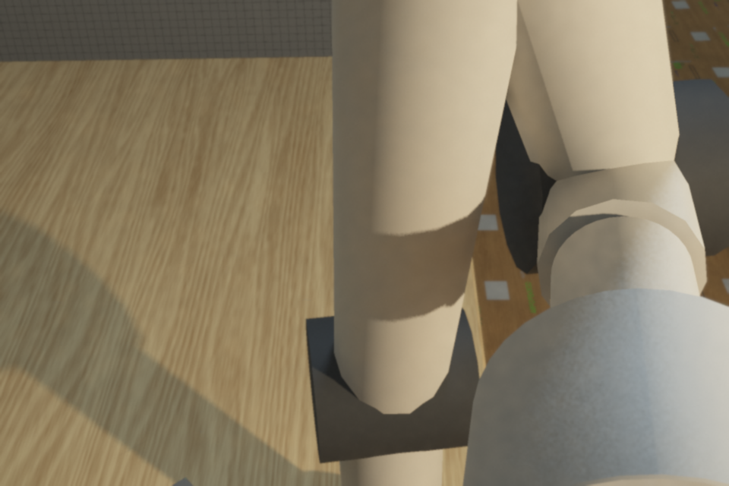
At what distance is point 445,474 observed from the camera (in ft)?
2.00

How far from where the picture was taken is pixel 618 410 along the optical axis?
183 millimetres

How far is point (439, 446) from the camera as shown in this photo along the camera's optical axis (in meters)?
0.43

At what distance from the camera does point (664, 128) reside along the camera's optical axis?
306 millimetres

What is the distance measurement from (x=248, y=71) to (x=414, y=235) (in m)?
0.80

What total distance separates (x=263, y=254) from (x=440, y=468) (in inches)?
14.18

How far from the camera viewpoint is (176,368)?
69.2cm

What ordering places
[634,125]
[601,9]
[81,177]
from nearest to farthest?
[601,9]
[634,125]
[81,177]

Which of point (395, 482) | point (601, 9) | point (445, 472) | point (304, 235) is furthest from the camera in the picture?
point (304, 235)

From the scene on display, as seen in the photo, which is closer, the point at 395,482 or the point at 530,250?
the point at 530,250

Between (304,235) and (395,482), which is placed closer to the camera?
(395,482)

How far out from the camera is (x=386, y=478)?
0.45m

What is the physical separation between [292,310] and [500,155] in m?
0.39

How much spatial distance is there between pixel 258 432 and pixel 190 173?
1.104 feet

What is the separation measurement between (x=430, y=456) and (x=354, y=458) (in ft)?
0.13

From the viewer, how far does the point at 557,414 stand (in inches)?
7.48

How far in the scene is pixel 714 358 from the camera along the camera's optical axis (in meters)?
0.20

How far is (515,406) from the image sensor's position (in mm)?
203

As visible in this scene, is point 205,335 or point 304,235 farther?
point 304,235

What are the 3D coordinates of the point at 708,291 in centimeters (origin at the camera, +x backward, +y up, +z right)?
(-186.4, -9.4, 65.7)

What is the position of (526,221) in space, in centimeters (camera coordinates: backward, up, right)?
(-34.8, 0.8, 5.8)

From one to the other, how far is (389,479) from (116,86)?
71.8 cm

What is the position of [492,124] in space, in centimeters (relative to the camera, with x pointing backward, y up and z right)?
(-27.8, 3.4, 3.6)
